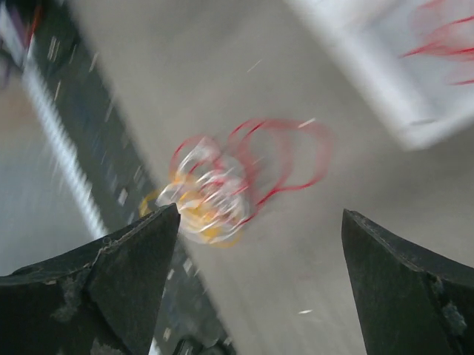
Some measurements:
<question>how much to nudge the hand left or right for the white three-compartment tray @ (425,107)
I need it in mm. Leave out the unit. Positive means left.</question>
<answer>-136</answer>
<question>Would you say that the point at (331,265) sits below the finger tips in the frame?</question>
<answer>yes</answer>
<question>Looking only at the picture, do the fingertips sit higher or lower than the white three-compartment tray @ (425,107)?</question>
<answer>lower</answer>
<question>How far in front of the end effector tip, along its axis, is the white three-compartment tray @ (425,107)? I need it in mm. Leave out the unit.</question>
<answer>132</answer>
